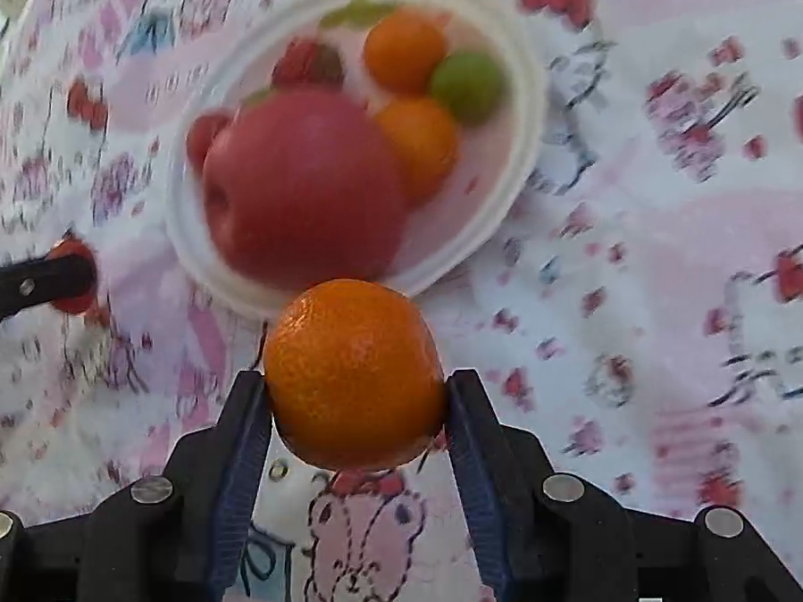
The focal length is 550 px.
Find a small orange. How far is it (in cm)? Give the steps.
Pixel: (351, 360)
Opposite edges: (331, 281), (376, 468)
Size in pixels = √((376 − 331)² + (468 − 281)²) = 192 px
Real size ≈ 4.2 cm
Depth = focal length × real size / size in pixels = 550 × 4.2 / 192 = 12.0 cm
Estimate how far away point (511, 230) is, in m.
0.217
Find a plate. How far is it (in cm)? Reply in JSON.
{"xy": [480, 190], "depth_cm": 22.7}
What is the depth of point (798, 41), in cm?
17.2
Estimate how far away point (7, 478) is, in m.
0.257
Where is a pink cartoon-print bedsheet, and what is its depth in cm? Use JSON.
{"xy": [788, 279], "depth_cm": 15.0}
